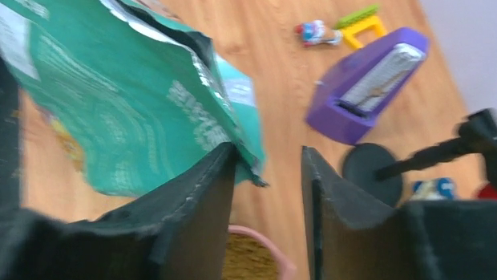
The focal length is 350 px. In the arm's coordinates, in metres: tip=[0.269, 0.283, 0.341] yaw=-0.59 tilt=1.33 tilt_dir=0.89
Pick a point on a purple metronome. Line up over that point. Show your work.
Purple metronome: at (360, 85)
Where the gripper would land: (189, 230)
Error right in the picture: about 0.187 m
Error up in the picture: about 0.175 m
Picture right, in the arm's axes = (cos(yaw), sin(yaw)) = (cos(-0.59), sin(-0.59)) = (0.831, -0.556)
Picture up, in the arm's axes = (-sin(yaw), cos(yaw)) = (0.556, 0.831)
Move = error right * picture right + error up * picture up = 0.187 * (0.831, -0.556) + 0.175 * (0.556, 0.831) = (0.253, 0.041) m
Target = tip + move = (0.269, 0.283) + (0.253, 0.041) = (0.522, 0.324) m
Distance to move = sqrt(0.253^2 + 0.041^2) = 0.256 m
Lined up already (within 0.02 m)? 0.256 >= 0.02, so no
